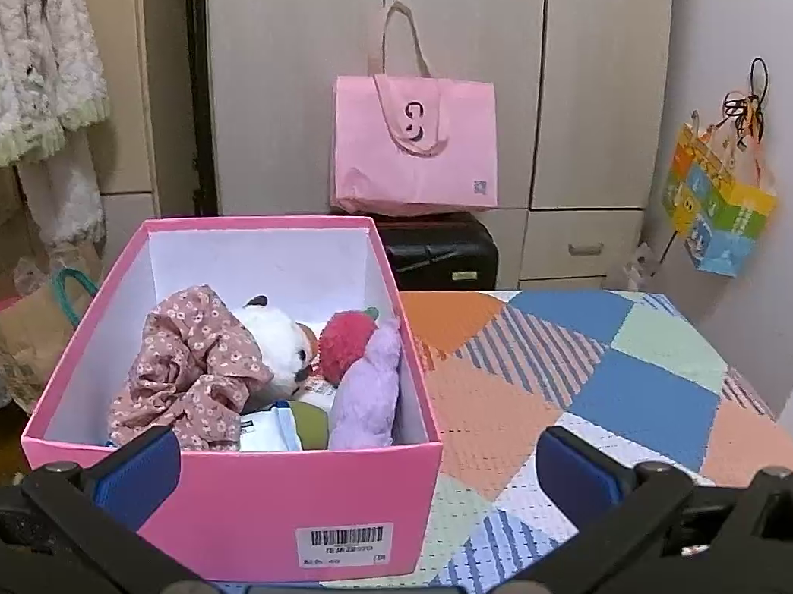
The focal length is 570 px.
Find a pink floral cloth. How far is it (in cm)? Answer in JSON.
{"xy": [195, 370], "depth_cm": 35.0}
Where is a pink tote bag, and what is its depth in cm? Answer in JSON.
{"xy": [415, 145], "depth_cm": 104.8}
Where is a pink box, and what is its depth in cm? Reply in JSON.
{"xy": [241, 518], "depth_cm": 26.0}
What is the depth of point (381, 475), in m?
0.251
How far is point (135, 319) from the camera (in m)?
0.442
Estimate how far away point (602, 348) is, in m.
0.513
